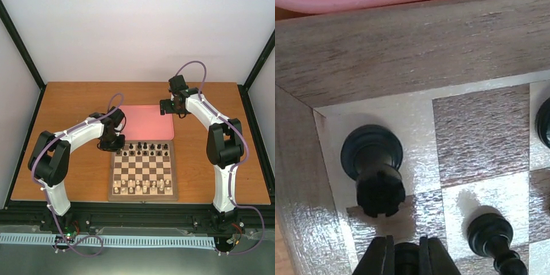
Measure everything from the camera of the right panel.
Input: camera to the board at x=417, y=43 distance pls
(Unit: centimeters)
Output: 9.0
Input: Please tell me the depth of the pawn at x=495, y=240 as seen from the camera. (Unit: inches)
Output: 4.2
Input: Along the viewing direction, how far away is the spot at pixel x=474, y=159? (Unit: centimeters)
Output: 10.6
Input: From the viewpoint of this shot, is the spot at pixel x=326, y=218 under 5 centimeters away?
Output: no
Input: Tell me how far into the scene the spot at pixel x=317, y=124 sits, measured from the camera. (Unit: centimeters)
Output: 9.2
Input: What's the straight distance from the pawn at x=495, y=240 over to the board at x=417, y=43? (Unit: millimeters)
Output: 65
